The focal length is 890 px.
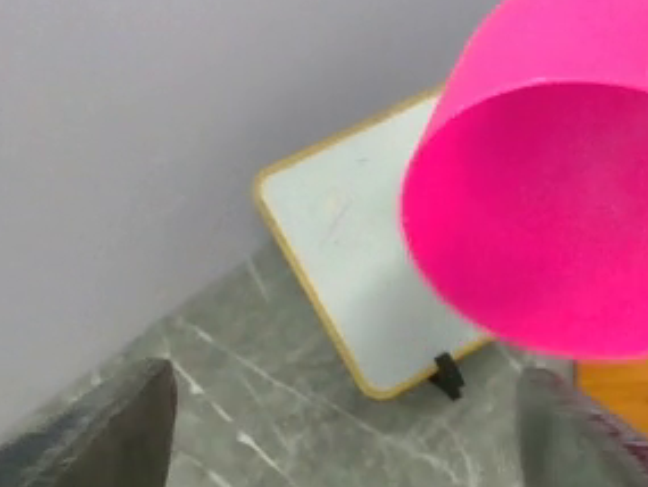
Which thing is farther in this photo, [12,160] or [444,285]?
[12,160]

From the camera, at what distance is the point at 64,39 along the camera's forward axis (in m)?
0.645

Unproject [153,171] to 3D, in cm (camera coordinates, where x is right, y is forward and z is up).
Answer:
(-14.2, 75.4, 5.9)

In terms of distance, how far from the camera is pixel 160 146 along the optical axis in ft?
2.446

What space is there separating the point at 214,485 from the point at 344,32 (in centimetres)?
41.2

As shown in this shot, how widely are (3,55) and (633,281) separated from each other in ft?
1.734

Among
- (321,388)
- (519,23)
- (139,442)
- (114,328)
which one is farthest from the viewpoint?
(114,328)

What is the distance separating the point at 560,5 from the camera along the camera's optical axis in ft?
0.689

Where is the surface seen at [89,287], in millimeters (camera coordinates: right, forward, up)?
(-200, 770, -39)

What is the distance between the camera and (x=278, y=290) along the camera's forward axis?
0.841 m

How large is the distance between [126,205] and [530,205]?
0.590 m

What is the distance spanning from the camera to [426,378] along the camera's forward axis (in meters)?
0.738

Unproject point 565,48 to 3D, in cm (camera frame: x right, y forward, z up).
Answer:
(5.1, 18.8, 4.1)

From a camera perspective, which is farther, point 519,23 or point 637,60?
point 519,23

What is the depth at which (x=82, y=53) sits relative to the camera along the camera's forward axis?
2.162 feet

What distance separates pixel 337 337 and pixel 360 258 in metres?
0.069

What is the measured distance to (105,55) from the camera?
672 mm

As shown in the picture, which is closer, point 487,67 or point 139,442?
point 139,442

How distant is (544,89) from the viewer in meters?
0.181

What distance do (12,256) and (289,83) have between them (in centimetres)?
28.1

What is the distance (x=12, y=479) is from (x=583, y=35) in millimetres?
149

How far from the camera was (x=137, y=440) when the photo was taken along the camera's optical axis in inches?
4.97

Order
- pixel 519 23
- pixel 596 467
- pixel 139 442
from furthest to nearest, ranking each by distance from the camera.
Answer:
pixel 519 23 → pixel 139 442 → pixel 596 467
